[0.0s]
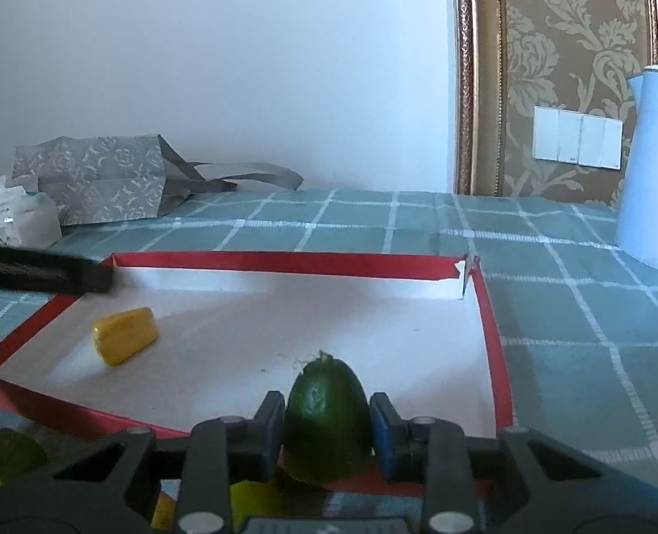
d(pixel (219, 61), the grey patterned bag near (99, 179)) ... 35.6cm
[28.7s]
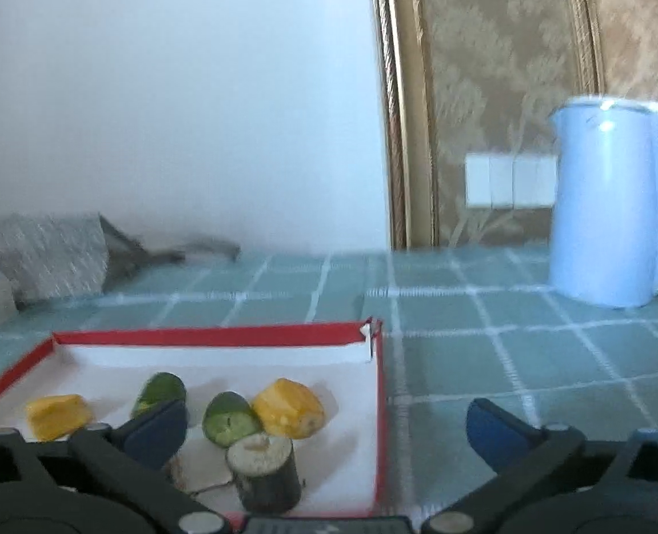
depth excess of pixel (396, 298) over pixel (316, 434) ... 21.5cm
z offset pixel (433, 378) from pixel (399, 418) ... 4.3cm
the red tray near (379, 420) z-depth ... 21.6cm
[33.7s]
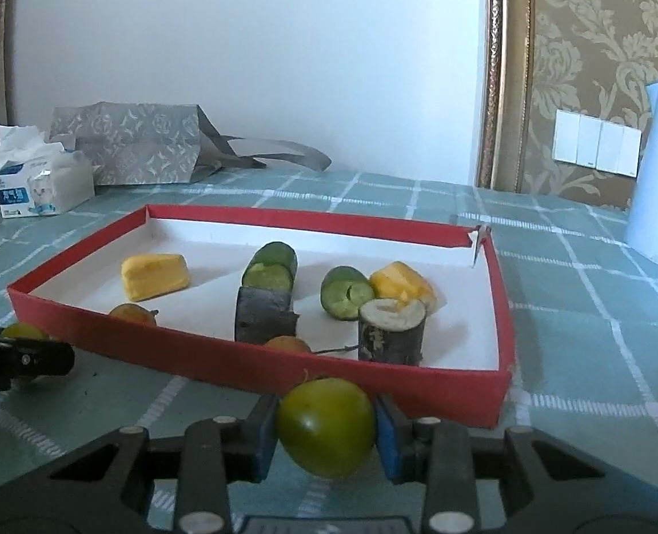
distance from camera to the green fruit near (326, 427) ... 11.4cm
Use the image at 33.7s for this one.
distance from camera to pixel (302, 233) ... 36.3cm
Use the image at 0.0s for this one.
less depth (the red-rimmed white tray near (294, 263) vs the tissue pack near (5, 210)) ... the red-rimmed white tray
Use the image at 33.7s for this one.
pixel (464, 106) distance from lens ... 73.3cm
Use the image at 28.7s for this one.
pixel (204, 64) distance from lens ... 73.7cm
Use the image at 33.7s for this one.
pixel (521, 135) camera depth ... 64.1cm
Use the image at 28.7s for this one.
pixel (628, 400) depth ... 24.3cm
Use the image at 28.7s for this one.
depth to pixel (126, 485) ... 6.2cm
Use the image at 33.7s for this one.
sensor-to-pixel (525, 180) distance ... 67.3cm
